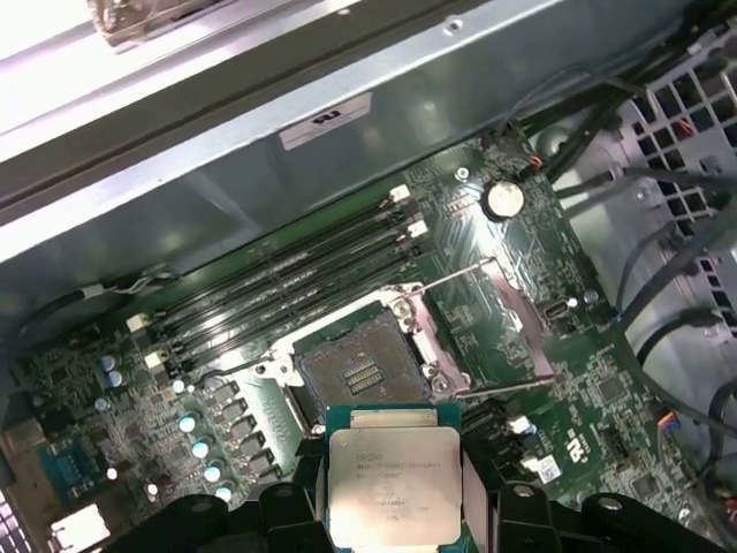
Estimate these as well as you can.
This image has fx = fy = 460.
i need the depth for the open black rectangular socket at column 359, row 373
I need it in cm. 24.6
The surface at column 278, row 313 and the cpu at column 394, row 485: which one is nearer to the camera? cpu at column 394, row 485
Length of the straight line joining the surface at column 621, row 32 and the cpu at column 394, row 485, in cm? 21.4
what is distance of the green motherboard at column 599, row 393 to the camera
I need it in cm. 25.8
